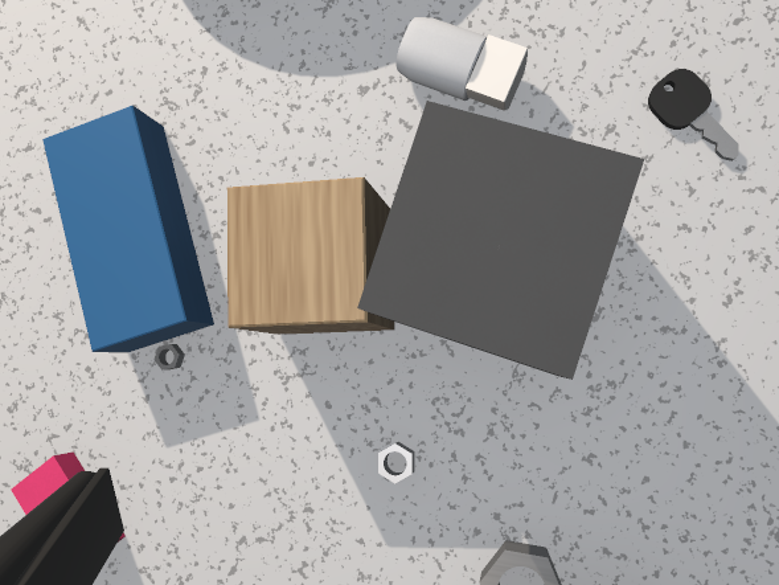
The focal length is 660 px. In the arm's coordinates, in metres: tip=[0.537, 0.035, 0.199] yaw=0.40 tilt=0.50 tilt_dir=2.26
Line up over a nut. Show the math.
Nut: pixel (385, 467)
Going straight down, the gripper lands at: (512, 412)
Error right in the picture ≈ -0.048 m
Error up in the picture ≈ -0.020 m
Picture right, in the arm's axes = (cos(yaw), sin(yaw)) = (cos(0.40), sin(0.40)) = (0.921, 0.389)
Picture up, in the arm's axes = (-sin(yaw), cos(yaw)) = (-0.389, 0.921)
Move = error right × picture right + error up × picture up = -0.048 × (0.921, 0.389) + (-0.020) × (-0.389, 0.921) = (-0.036, -0.037) m
Target = tip + move = (0.537, 0.035) + (-0.036, -0.037) = (0.501, -0.002) m
Distance to move = √((-0.036)² + (-0.037)²) = 0.052 m
Lined up before the move (within 0.02 m)? 0.052 ≥ 0.02, so no
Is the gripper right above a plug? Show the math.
Plug: pixel (462, 62)
Going straight down, the gripper lands at: (512, 412)
Error right in the picture ≈ -0.014 m
Error up in the picture ≈ 0.129 m
Picture right, in the arm's axes = (cos(yaw), sin(yaw)) = (cos(0.40), sin(0.40)) = (0.921, 0.389)
Picture up, in the arm's axes = (-sin(yaw), cos(yaw)) = (-0.389, 0.921)
Move = error right × picture right + error up × picture up = -0.014 × (0.921, 0.389) + 0.129 × (-0.389, 0.921) = (-0.063, 0.113) m
Target = tip + move = (0.537, 0.035) + (-0.063, 0.113) = (0.474, 0.148) m
Distance to move = √((-0.063)² + 0.113²) = 0.129 m
Lined up (within 0.02 m)? 0.129 ≥ 0.02, so no
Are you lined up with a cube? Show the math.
Cube: pixel (500, 237)
Going straight down, the gripper lands at: (512, 412)
Error right in the picture ≈ -0.001 m
Error up in the picture ≈ 0.054 m
Picture right, in the arm's axes = (cos(yaw), sin(yaw)) = (cos(0.40), sin(0.40)) = (0.921, 0.389)
Picture up, in the arm's axes = (-sin(yaw), cos(yaw)) = (-0.389, 0.921)
Move = error right × picture right + error up × picture up = -0.001 × (0.921, 0.389) + 0.054 × (-0.389, 0.921) = (-0.022, 0.049) m
Target = tip + move = (0.537, 0.035) + (-0.022, 0.049) = (0.515, 0.084) m
Distance to move = √((-0.022)² + 0.049²) = 0.054 m
Lined up (within 0.02 m)? 0.054 ≥ 0.02, so no
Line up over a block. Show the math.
Block: pixel (127, 232)
Going straight down, the gripper lands at: (512, 412)
Error right in the picture ≈ -0.143 m
Error up in the picture ≈ 0.072 m
Picture right, in the arm's axes = (cos(yaw), sin(yaw)) = (cos(0.40), sin(0.40)) = (0.921, 0.389)
Picture up, in the arm's axes = (-sin(yaw), cos(yaw)) = (-0.389, 0.921)
Move = error right × picture right + error up × picture up = -0.143 × (0.921, 0.389) + 0.072 × (-0.389, 0.921) = (-0.160, 0.011) m
Target = tip + move = (0.537, 0.035) + (-0.160, 0.011) = (0.377, 0.046) m
Distance to move = √((-0.160)² + 0.011²) = 0.160 m
Lined up before the move (within 0.02 m)? 0.160 ≥ 0.02, so no
